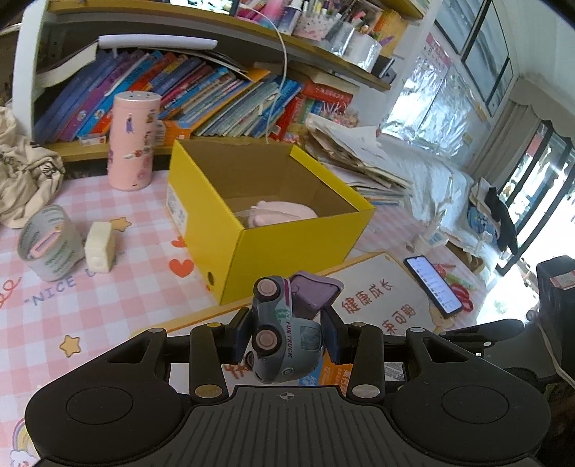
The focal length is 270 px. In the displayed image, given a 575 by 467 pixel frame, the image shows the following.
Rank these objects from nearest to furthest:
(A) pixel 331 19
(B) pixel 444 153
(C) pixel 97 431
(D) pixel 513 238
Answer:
(C) pixel 97 431
(A) pixel 331 19
(B) pixel 444 153
(D) pixel 513 238

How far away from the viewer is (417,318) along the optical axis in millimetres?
426

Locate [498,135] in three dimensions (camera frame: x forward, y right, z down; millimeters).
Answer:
(2504, 2783, -1495)

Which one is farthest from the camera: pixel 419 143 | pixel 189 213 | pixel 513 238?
pixel 513 238

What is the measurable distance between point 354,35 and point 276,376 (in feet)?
2.413

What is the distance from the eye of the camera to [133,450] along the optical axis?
3.5cm

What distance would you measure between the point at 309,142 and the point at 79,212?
635 millimetres

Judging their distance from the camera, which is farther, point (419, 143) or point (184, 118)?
point (419, 143)

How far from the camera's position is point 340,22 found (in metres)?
0.447

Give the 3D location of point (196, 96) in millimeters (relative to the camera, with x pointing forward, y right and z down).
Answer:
(506, -206, -338)

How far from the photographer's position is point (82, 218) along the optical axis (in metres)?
0.321

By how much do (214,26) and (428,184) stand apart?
153.5 cm

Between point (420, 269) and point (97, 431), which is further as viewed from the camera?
point (420, 269)

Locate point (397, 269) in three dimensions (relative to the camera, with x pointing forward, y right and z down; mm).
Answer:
(526, 226, 44)

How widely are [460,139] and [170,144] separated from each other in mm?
2630

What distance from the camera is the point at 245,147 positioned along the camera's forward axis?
0.436 m

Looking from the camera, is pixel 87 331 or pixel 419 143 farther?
pixel 419 143

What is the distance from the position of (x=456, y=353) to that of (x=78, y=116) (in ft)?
2.075

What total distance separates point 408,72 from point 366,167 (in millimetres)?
452

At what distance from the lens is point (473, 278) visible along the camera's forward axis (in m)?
0.645

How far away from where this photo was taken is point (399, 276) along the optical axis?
1.660 feet

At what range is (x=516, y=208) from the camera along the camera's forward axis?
8.734ft

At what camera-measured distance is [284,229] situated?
0.918 ft
